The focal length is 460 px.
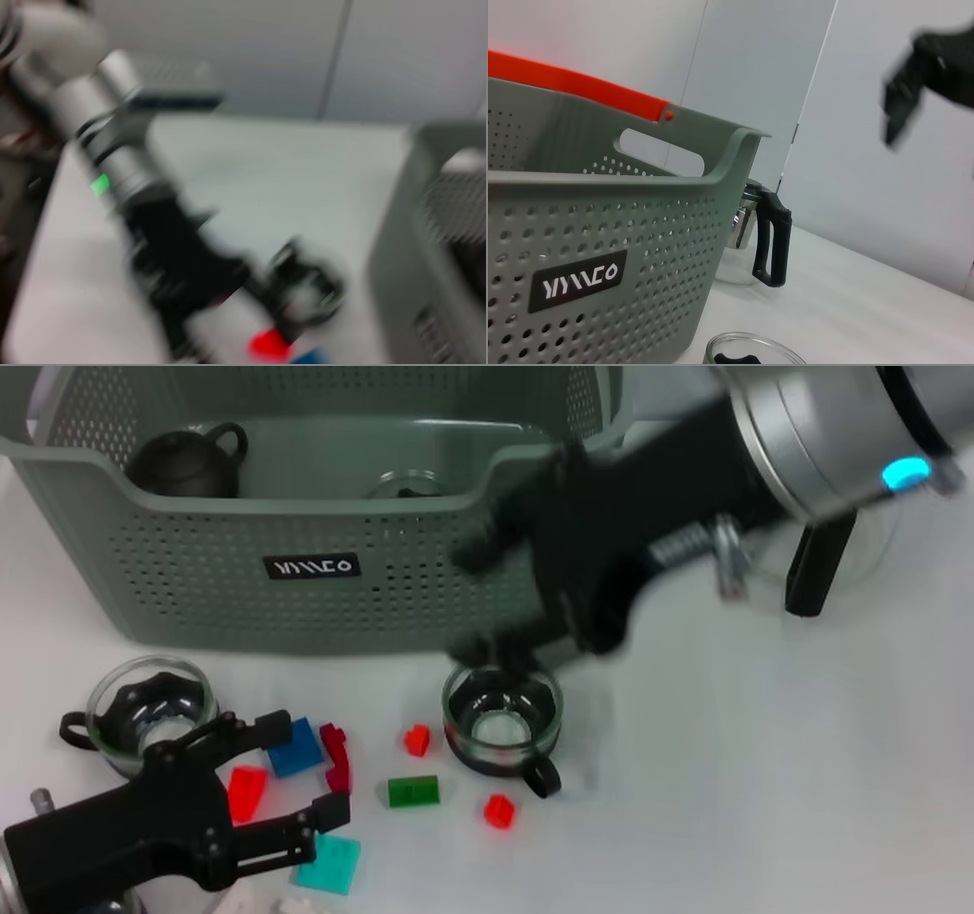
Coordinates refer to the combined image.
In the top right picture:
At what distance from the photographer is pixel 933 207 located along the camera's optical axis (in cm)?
83.8

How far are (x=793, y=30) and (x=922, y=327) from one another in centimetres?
52.6

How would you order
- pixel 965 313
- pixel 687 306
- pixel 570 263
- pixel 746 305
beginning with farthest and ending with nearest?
1. pixel 965 313
2. pixel 746 305
3. pixel 687 306
4. pixel 570 263

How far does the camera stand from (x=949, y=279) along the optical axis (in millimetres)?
828

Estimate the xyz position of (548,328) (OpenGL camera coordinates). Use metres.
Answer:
(-0.088, -0.072, -0.233)

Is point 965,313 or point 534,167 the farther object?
point 965,313

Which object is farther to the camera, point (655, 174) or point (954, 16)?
point (954, 16)

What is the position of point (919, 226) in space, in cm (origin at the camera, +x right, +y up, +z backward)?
(35.2, -7.7, -85.0)

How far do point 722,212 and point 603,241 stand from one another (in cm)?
11.9

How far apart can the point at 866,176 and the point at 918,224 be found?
0.127m

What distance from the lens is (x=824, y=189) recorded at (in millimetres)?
935

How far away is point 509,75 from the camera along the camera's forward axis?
0.427 metres

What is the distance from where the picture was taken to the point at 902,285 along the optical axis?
2.473 feet

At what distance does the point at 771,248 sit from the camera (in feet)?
1.910

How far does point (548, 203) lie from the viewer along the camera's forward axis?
0.670 ft

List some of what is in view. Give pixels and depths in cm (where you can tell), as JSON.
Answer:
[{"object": "clear glass pot", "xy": [741, 245]}, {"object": "black loop handle", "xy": [769, 245], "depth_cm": 58.0}]

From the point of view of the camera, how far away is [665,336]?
13.35 inches

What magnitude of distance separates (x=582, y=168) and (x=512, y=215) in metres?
0.295
